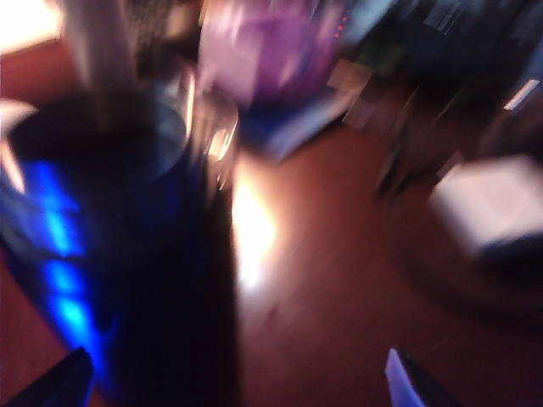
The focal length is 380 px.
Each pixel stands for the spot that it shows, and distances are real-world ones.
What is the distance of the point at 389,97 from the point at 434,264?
25.8 cm

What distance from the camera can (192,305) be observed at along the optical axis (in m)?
0.28

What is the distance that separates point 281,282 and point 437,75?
0.33 metres

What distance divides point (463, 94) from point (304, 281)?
0.33m

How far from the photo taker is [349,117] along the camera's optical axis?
1.514ft

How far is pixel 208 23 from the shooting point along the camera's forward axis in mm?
423

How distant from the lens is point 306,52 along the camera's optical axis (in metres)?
0.43

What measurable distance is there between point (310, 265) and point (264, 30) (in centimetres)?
26.6

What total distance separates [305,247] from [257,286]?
55 mm

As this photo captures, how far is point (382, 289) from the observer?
0.976ft

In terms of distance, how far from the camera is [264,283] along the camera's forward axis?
0.979ft

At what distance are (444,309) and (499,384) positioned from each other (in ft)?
0.19

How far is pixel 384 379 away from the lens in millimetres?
251

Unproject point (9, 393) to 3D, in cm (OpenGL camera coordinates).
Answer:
(-16.4, -11.8, -23.6)

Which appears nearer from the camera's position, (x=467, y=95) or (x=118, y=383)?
(x=118, y=383)

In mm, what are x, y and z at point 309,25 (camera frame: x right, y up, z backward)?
(38, 204, -447)

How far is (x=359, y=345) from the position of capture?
266 millimetres

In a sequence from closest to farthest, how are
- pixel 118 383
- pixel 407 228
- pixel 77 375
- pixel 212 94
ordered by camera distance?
1. pixel 77 375
2. pixel 118 383
3. pixel 407 228
4. pixel 212 94

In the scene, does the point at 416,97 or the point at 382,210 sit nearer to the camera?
the point at 382,210

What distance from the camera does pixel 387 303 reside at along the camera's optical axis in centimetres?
28.9

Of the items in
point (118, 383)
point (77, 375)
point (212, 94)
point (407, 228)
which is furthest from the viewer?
point (212, 94)

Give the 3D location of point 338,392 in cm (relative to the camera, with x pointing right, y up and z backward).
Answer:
(3.9, -12.0, -24.4)

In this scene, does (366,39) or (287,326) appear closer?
(287,326)
